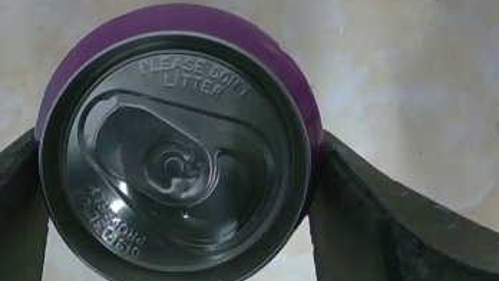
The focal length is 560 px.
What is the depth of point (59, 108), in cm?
11.7
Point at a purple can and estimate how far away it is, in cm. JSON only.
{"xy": [179, 125], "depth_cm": 11.4}
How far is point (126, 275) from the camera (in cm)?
11.9
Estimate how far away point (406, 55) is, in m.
0.232
